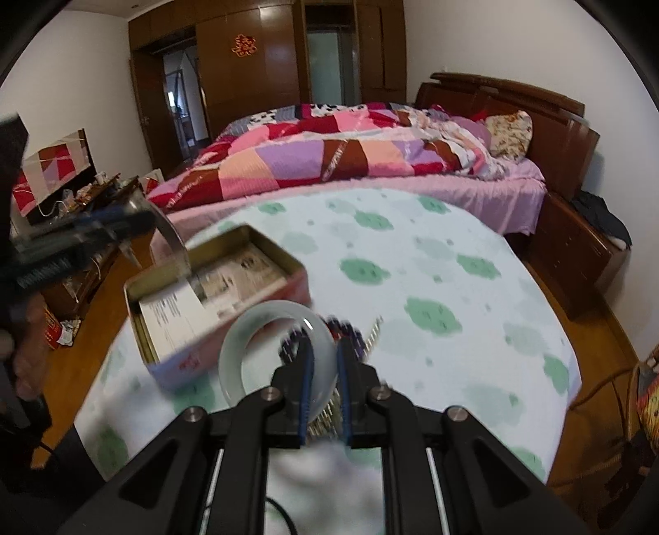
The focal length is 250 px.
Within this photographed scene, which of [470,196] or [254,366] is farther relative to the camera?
[470,196]

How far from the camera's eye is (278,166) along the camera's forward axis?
2.774ft

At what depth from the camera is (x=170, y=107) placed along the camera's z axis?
271.2 cm

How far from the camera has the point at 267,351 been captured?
0.819ft

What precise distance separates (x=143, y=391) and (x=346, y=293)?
26.3 cm

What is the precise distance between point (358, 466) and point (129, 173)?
128.32 inches

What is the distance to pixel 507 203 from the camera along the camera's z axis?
3.053 ft

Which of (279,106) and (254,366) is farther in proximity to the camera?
(279,106)

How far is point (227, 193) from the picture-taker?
32.88 inches

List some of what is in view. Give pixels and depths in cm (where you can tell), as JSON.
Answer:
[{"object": "tin box", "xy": [164, 270], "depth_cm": 29.2}, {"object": "beads", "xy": [344, 329]}]

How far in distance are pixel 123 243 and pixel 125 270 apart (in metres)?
1.75

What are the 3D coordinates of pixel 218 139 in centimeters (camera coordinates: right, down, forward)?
(-70.7, -97.2, 142.5)

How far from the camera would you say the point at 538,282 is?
40.87 inches

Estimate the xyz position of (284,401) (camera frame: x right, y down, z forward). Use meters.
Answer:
(-0.012, 0.038, 0.073)

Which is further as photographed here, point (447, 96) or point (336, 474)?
point (447, 96)

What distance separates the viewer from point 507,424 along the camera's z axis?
0.508ft

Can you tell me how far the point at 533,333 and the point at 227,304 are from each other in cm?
37.7

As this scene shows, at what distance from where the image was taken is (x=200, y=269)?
339mm
